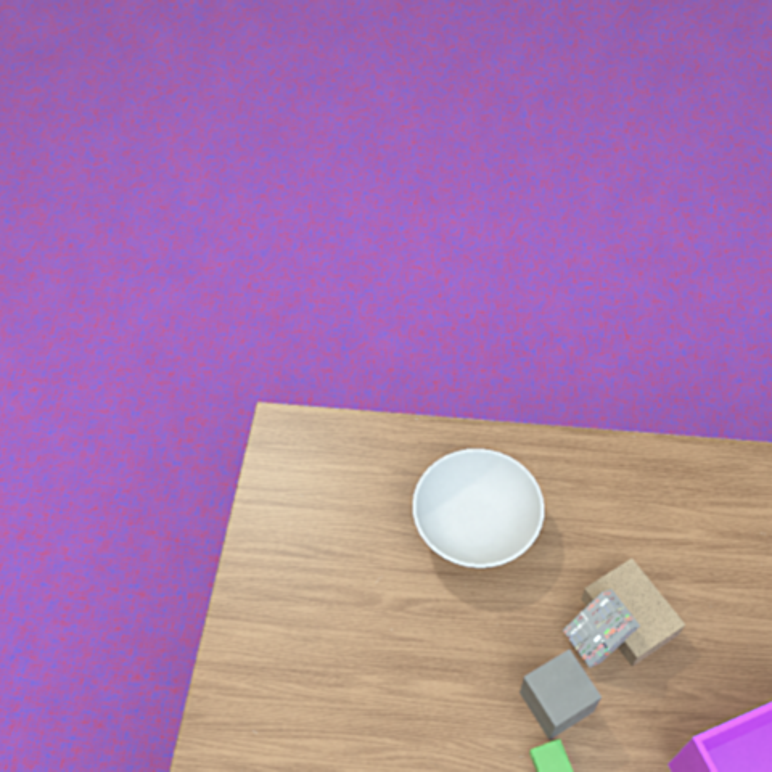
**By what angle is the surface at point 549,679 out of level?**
0 degrees

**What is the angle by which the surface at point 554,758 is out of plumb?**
90 degrees

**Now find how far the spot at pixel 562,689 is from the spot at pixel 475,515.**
25.9 cm

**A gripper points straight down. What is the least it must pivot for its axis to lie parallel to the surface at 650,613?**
90 degrees

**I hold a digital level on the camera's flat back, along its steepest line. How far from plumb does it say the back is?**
55 degrees

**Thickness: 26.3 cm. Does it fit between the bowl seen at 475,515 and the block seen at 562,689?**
no

